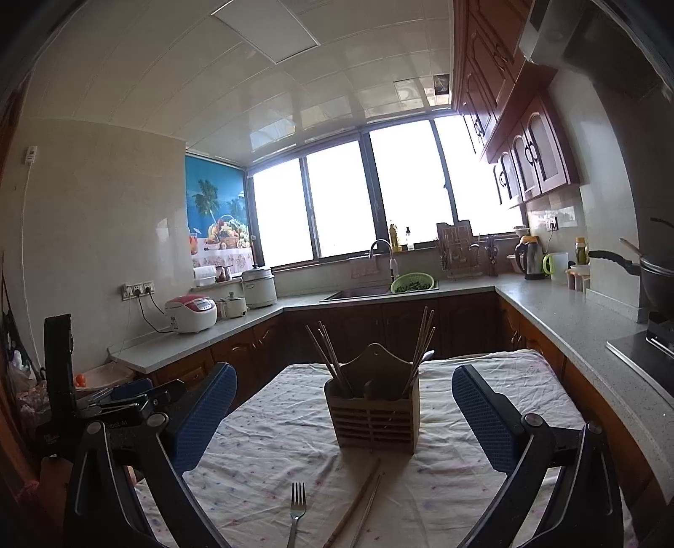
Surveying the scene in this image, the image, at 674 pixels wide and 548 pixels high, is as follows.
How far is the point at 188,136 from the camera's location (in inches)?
61.74

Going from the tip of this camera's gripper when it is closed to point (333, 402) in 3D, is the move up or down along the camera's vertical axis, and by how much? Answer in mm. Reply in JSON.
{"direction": "down", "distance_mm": 152}

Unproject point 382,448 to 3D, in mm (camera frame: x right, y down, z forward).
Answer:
(70, 277, 387)

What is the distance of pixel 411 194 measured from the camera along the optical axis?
2130 mm

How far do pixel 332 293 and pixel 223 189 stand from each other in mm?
1499

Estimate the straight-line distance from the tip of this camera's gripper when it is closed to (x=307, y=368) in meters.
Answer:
0.721

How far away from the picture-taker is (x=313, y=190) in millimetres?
2450

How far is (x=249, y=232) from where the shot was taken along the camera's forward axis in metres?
2.623

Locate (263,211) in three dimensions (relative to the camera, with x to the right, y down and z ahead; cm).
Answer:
(-86.7, -85.2, 266.2)

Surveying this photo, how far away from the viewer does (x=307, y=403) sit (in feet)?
1.952

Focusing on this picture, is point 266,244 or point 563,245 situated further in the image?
point 266,244

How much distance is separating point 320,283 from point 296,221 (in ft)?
2.375

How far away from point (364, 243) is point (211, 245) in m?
1.397

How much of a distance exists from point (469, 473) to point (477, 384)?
339 millimetres

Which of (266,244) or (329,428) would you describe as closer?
(329,428)

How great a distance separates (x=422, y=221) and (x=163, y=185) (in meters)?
2.125

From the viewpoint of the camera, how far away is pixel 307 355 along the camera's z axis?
183.0cm

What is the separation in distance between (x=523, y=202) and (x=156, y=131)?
2.552 m

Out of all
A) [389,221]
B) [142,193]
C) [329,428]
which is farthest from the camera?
[389,221]

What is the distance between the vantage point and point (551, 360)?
0.568 metres

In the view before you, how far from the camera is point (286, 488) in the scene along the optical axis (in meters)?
0.317

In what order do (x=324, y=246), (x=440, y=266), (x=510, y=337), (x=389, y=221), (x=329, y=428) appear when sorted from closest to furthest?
1. (x=329, y=428)
2. (x=510, y=337)
3. (x=440, y=266)
4. (x=389, y=221)
5. (x=324, y=246)

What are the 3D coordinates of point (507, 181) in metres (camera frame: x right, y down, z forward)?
(1.126, -0.736, 1.391)

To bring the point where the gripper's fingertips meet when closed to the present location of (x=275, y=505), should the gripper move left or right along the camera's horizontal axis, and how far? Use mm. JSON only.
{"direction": "left", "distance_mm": 101}

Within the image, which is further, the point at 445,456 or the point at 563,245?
the point at 563,245

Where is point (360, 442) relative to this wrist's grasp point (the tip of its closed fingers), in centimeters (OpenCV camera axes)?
(3.1, 23.4, 27.2)

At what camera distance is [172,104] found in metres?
1.075
